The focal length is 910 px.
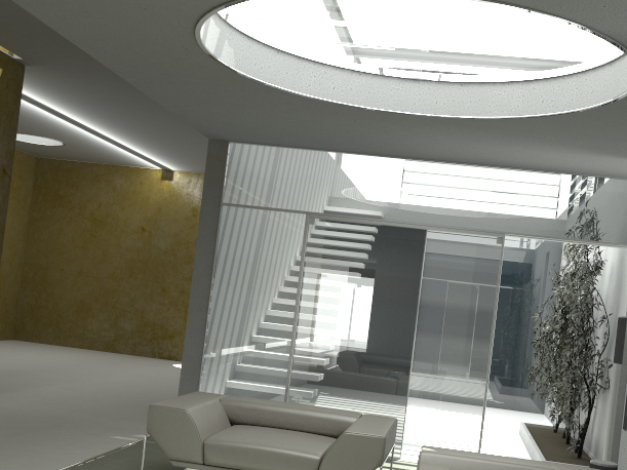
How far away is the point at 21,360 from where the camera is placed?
506 inches

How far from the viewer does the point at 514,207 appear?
316 inches

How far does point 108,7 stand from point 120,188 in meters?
11.7

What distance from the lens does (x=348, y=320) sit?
8146mm

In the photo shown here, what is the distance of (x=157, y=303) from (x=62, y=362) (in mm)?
2914

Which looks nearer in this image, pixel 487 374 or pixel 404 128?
pixel 404 128

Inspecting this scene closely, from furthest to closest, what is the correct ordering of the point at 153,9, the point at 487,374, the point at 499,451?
the point at 499,451
the point at 487,374
the point at 153,9

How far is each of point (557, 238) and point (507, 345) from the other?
20.6ft

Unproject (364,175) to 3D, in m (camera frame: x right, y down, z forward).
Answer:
(0.47, -0.53, 8.28)

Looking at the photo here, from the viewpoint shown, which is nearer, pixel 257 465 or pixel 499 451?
pixel 257 465

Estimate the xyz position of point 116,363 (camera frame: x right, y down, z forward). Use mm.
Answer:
(-3038, 1989, 14030)

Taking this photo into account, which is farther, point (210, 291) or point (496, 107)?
point (210, 291)

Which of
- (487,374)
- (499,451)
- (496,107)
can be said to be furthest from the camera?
(499,451)

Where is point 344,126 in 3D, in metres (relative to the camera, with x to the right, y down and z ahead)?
(0.24, -0.84, 7.17)

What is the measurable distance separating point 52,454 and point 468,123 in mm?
3818

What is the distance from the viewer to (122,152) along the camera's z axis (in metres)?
14.6

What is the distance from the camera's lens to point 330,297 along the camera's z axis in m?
8.19

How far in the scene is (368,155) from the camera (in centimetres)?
829

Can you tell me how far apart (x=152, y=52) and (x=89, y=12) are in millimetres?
715

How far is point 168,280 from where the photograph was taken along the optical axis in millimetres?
15923

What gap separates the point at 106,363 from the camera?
13846 mm

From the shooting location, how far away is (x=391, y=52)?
595 cm

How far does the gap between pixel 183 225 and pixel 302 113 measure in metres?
9.39
